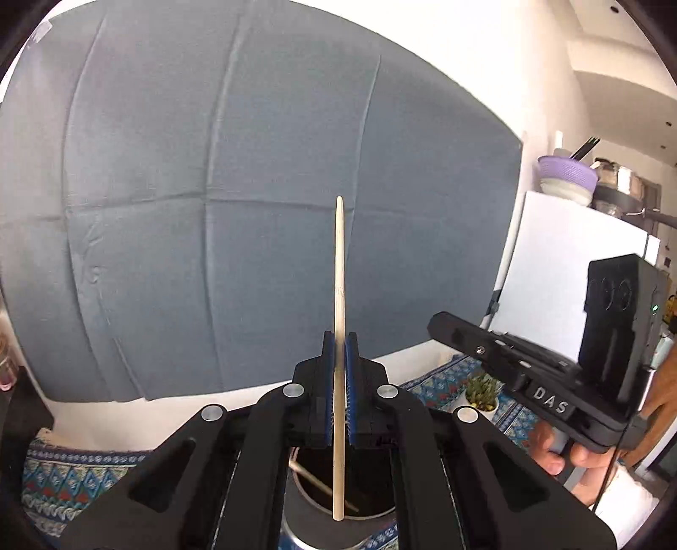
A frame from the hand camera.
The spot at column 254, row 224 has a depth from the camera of 30.9 cm.
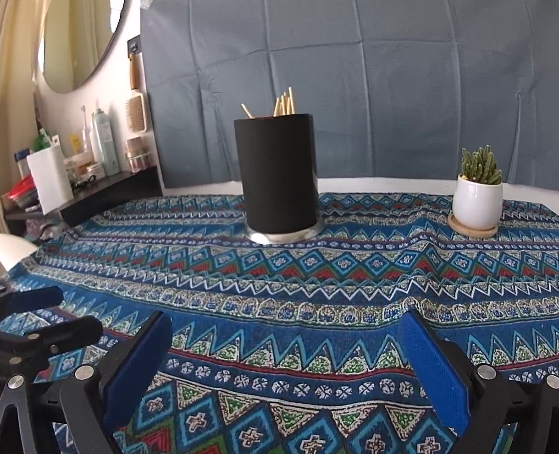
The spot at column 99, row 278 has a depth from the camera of 32.4 cm.
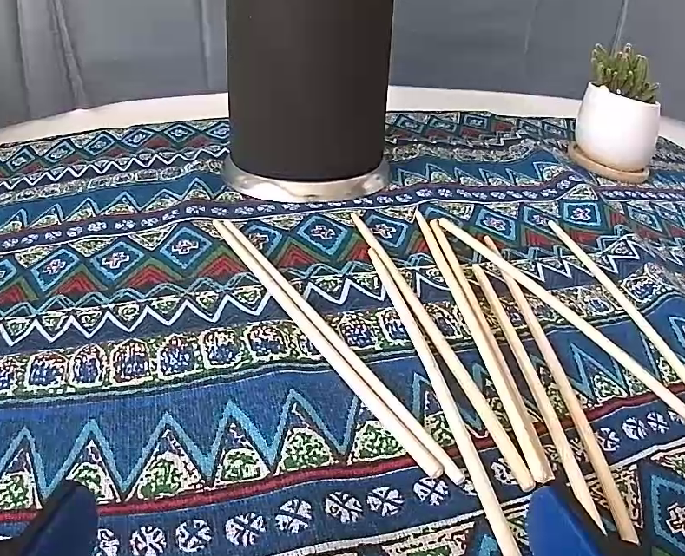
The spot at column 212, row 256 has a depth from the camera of 26.6 cm.
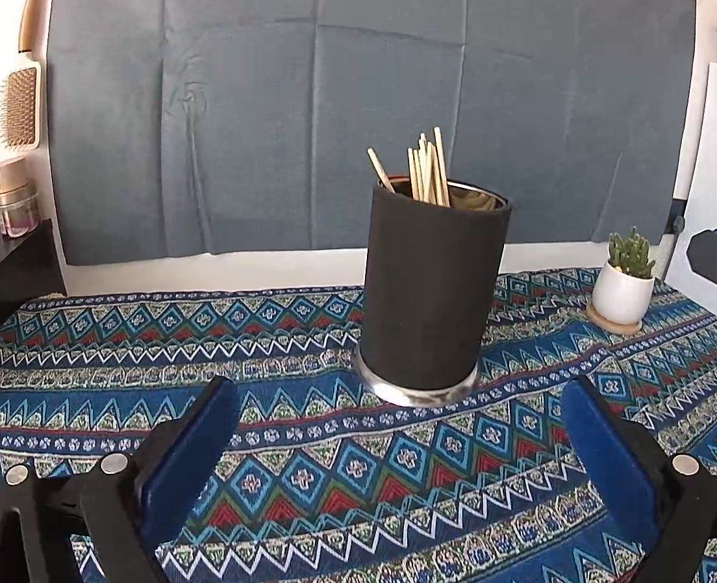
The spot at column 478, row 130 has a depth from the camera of 52.9 cm.
